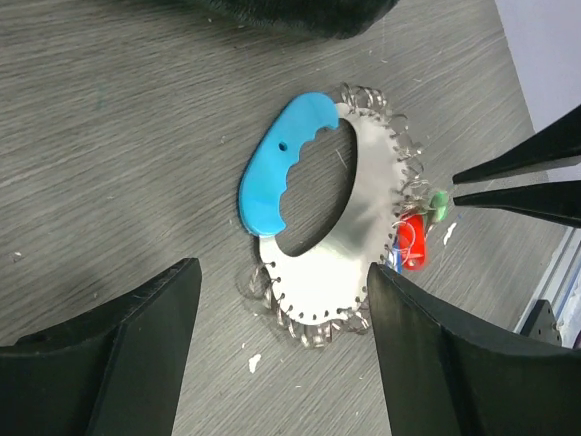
<question>Okay, the light-blue grip at 283,172 versus the point at 527,393: which one's closer to the camera?</question>
<answer>the point at 527,393</answer>
<question>For this image, is the camera closer to the point at 418,268 or not, when compared with the point at 225,261?</question>
<answer>no</answer>
<question>What is the distance between the camera and the point at 515,303?</question>
<answer>44.3 cm</answer>
<question>What's the z-distance of the point at 458,156 from the camera?</question>
<answer>39.8 cm</answer>
<question>please estimate depth for the point at 472,223</question>
<answer>40.1 cm</answer>
<question>Guess how far the point at 373,170 is from the lens.</question>
<answer>29.4 cm</answer>
<question>How long would a straight line from the point at 527,393 to the point at 373,170 be?</question>
<answer>25.0 cm</answer>
